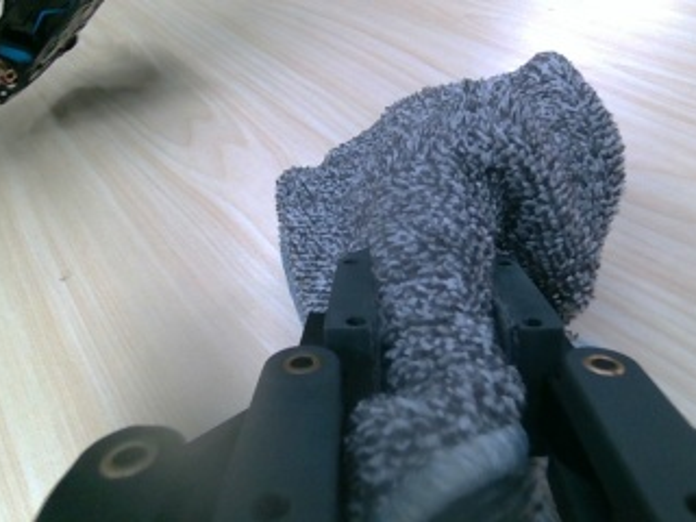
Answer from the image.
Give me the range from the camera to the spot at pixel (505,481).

approximately 2.4 in

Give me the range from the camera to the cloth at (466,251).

approximately 3.3 in

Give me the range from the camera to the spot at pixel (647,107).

approximately 8.3 in

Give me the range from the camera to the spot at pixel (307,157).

approximately 9.6 in

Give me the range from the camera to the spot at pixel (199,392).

approximately 7.1 in

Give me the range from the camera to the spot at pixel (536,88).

approximately 4.4 in

